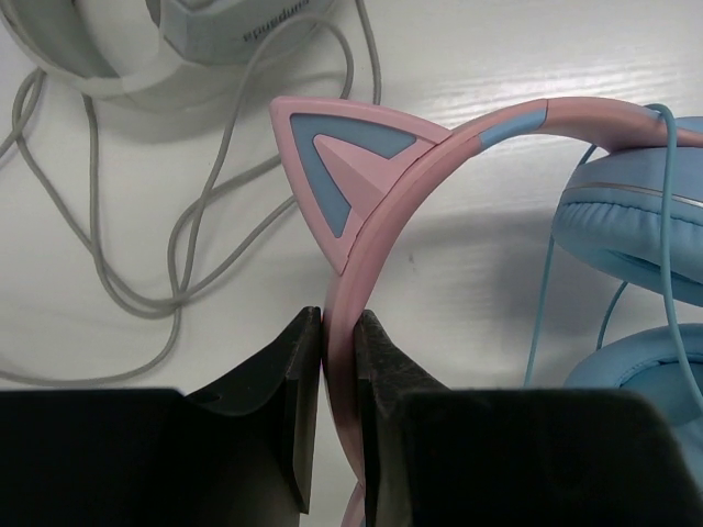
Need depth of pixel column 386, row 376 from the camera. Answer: About 87 mm from the camera.
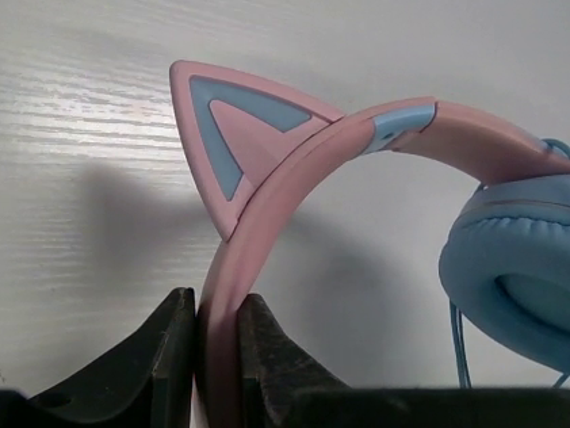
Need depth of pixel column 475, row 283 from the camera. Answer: About 181 mm from the camera.
